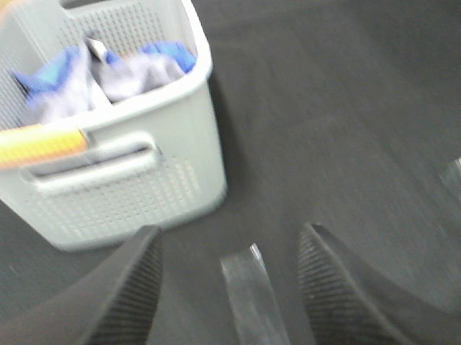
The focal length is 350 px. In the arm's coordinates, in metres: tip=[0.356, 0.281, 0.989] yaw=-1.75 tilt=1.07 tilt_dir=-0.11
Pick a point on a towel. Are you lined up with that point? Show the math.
Towel: at (136, 72)
Spot straight below the gripper: below the picture
Offset right in the picture ~ -0.145 m
Offset up in the picture ~ 0.352 m
Picture right, in the arm's axes = (cos(yaw), sin(yaw)) = (cos(-1.75), sin(-1.75)) = (-0.178, -0.984)
Picture up, in the arm's axes = (-sin(yaw), cos(yaw)) = (0.984, -0.178)
Move = offset right * picture right + offset up * picture up = -0.145 * (-0.178, -0.984) + 0.352 * (0.984, -0.178) = (0.372, 0.080) m
New position = tip + move = (0.356, 0.281) + (0.372, 0.080) = (0.728, 0.361) m
Distance to move = sqrt(0.372**2 + 0.080**2) = 0.381 m
Lined up (within 0.02 m)? 0.381 >= 0.02, so no
